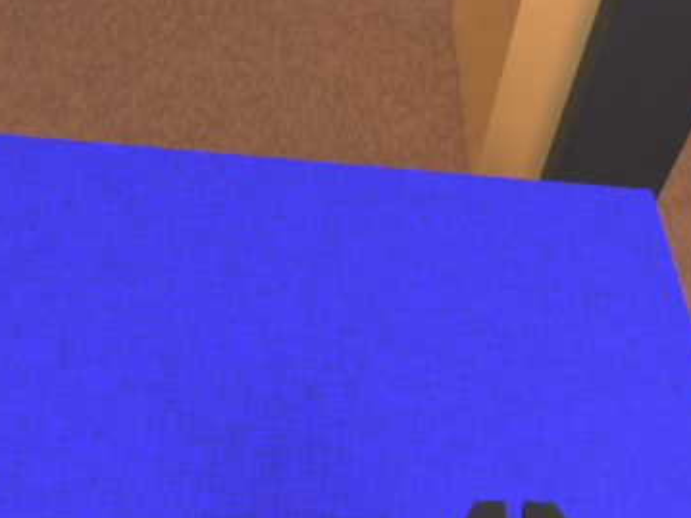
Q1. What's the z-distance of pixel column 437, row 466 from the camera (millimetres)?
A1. 541 millimetres from the camera.

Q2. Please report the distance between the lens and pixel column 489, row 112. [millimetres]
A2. About 1804 millimetres.

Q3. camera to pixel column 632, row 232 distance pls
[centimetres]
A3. Somewhere near 70.0 centimetres.

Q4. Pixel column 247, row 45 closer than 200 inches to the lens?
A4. yep

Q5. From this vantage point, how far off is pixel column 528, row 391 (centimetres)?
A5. The depth is 58.4 centimetres.

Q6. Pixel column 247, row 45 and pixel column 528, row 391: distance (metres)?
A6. ~1.790 metres

